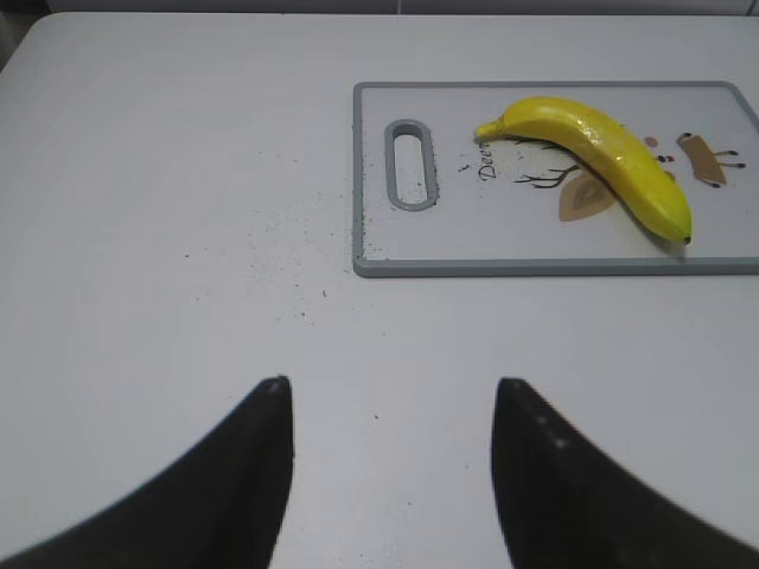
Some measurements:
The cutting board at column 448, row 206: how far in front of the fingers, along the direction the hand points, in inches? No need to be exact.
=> 14in
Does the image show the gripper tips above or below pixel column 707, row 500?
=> above
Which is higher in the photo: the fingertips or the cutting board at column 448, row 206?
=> the cutting board at column 448, row 206
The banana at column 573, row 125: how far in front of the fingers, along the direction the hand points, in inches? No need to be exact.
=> 15in
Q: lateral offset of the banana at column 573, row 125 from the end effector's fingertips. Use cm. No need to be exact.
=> right 15cm
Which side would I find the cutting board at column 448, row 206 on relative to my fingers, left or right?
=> right
